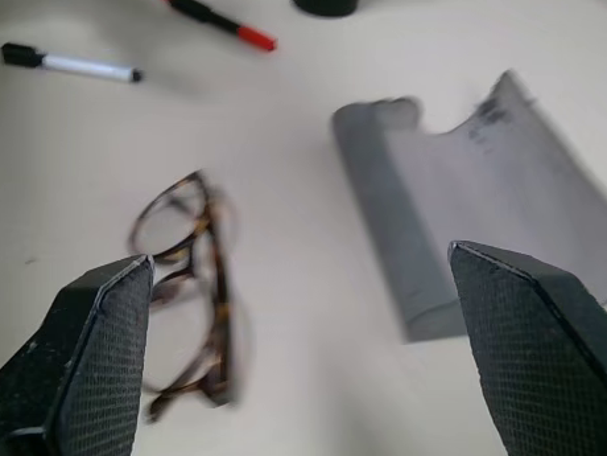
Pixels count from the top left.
Give me the range from the camera to the surface at (213,274).

24.5 centimetres.

At what distance from the camera does the surface at (523,327) appear?

8.0 centimetres.

nearer the camera? the surface at (355,377) or the surface at (352,147)

The surface at (355,377).

Find the distance between the surface at (102,442) and the camera.

6.7 centimetres.

I'm checking: the surface at (591,394) further than 3 centimetres from the camera? Answer yes or no.

Yes.

